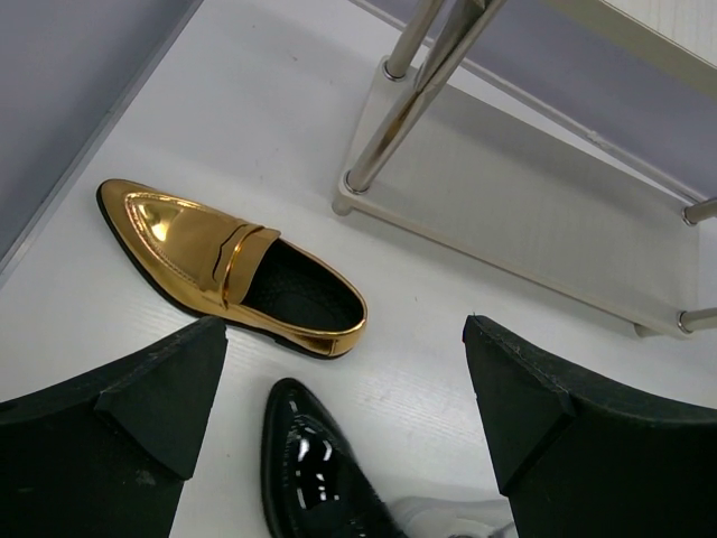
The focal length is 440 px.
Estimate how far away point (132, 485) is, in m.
0.089
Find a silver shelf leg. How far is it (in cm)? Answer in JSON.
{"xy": [474, 22], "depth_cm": 24.9}
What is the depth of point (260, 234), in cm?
40.9
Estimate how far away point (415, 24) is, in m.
0.442
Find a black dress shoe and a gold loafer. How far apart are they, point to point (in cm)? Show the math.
Black dress shoe: pixel (317, 495), depth ≈ 39.4 cm
Gold loafer: pixel (215, 263), depth ≈ 39.9 cm
Difference across the image ≈ 22.9 cm
Depth difference = 39.9 - 39.4 = 0.5 cm
Total distance = sqrt(difference across the image^2 + depth difference^2) = sqrt(22.9^2 + 0.5^2) = 22.9 cm
